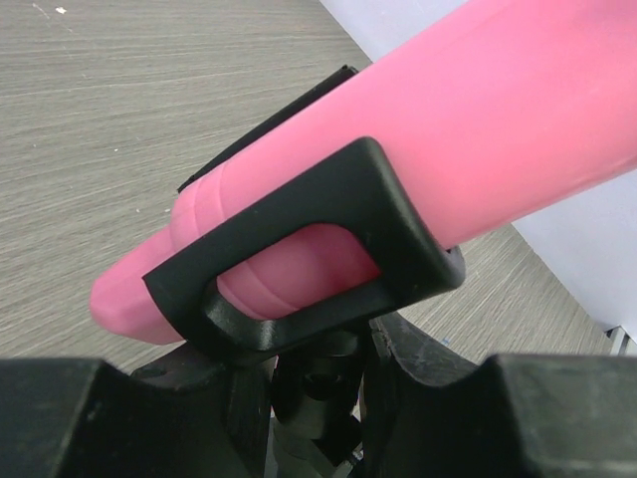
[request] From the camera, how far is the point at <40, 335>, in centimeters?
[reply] It's about 24 cm away.
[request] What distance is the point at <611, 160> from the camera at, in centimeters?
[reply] Estimated at 6 cm.
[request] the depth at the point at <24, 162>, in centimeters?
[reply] Roughly 29 cm from the viewpoint.
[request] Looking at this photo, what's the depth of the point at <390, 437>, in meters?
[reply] 0.08 m.
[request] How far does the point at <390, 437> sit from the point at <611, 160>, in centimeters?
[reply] Roughly 6 cm in a straight line.
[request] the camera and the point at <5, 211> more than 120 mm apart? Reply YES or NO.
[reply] YES.
